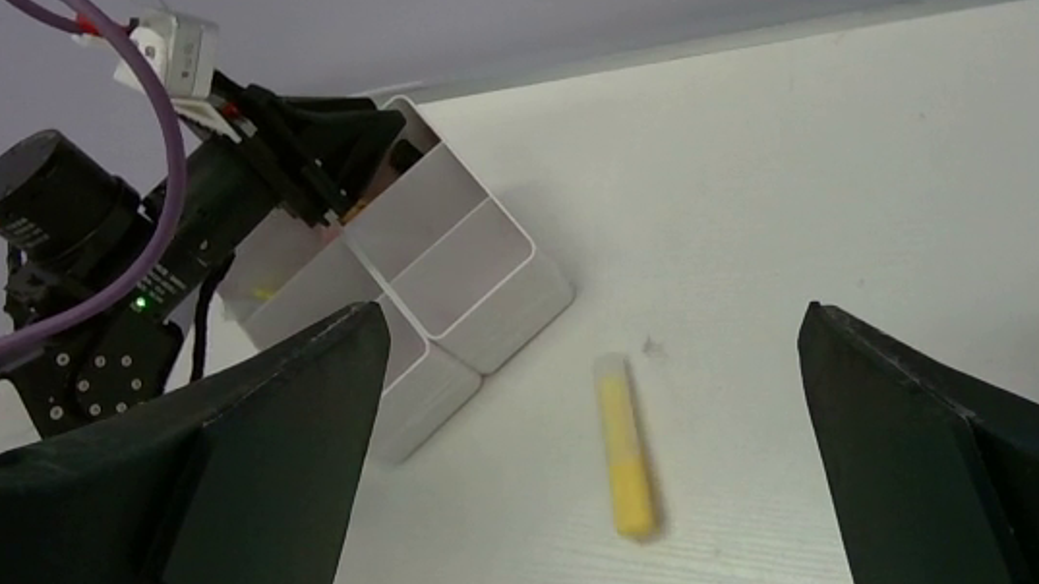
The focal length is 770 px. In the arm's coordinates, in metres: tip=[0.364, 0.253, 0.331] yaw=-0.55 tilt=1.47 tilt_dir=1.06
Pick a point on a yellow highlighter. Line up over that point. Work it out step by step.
Yellow highlighter: at (635, 517)
Spot straight below the gripper: (850, 580)
Gap right in the picture ≈ -0.113 m
Gap up in the picture ≈ 0.040 m
Picture right, in the arm's axes = (cos(yaw), sin(yaw)) = (cos(-0.55), sin(-0.55)) = (0.853, -0.523)
Picture up, in the arm's axes = (-sin(yaw), cos(yaw)) = (0.523, 0.853)
Move = gap right × picture right + gap up × picture up = -0.113 × (0.853, -0.523) + 0.040 × (0.523, 0.853) = (-0.075, 0.093) m
New position = tip + move = (0.364, 0.253) + (-0.075, 0.093) = (0.289, 0.346) m
Distance to move = √((-0.075)² + 0.093²) = 0.119 m
Lined up before moving (within 0.02 m)? 0.119 ≥ 0.02, so no
